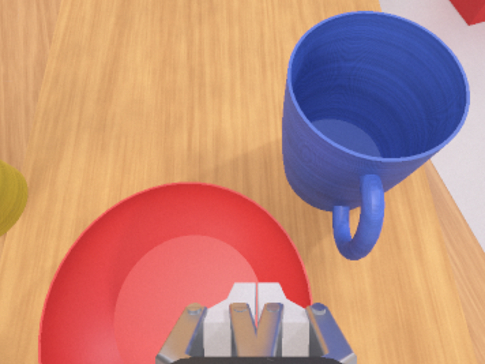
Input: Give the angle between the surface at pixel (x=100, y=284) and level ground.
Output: 43°.
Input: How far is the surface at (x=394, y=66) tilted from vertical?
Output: 2°.
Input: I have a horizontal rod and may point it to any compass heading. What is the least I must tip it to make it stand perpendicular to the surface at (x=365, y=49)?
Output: 1°.
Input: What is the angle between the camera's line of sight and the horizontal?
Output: 70°.
